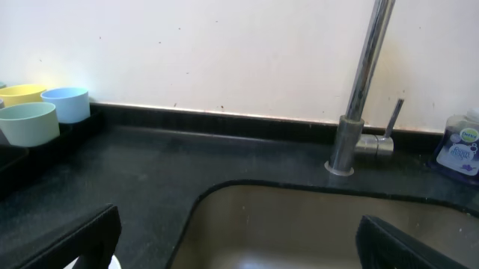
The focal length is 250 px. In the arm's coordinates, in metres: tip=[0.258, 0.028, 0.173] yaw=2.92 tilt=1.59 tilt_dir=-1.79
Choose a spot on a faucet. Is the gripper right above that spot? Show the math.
Faucet: at (353, 143)
Going straight down, the gripper lands: below the image
Gap right in the image ≈ 0.175 m
Gap up in the image ≈ 0.266 m
Image right, in the arm's axes = (cos(yaw), sin(yaw)) = (cos(2.92), sin(2.92)) = (-0.976, 0.220)
Image up, in the arm's axes = (-sin(yaw), cos(yaw)) = (-0.220, -0.976)
Move = gap right * image right + gap up * image up = 0.175 * (-0.976, 0.220) + 0.266 * (-0.220, -0.976) = (-0.229, -0.221) m
Goal = tip + move = (0.258, 0.028) + (-0.229, -0.221) = (0.029, -0.193) m
Length of the move = sqrt((-0.229)^2 + (-0.221)^2) = 0.318 m
Lined up (within 0.02 m)? 0.318 >= 0.02, so no
